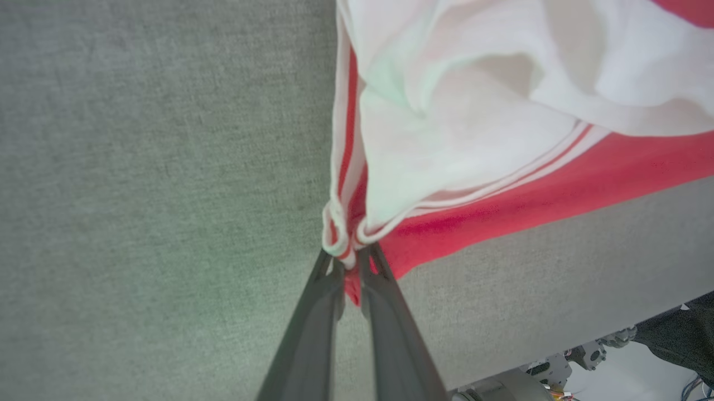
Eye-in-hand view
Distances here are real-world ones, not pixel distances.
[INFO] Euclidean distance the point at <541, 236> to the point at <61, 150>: 22 centimetres
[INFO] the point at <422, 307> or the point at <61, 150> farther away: the point at <422, 307>
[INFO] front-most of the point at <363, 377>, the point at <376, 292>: the point at <376, 292>
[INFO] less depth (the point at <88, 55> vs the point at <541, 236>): the point at <88, 55>
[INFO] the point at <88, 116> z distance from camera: 9 centimetres
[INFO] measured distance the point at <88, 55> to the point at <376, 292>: 12 centimetres
